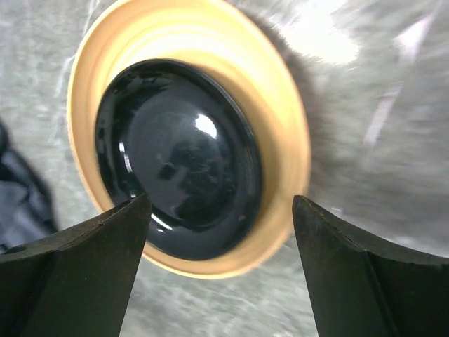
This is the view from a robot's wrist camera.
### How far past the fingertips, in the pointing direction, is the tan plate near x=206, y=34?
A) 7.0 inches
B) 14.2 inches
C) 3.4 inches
C

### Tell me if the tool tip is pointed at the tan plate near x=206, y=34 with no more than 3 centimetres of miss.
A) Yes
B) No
B

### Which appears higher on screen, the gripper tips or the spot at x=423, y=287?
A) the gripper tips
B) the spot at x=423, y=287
A

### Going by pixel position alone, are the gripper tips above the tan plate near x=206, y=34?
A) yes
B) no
B

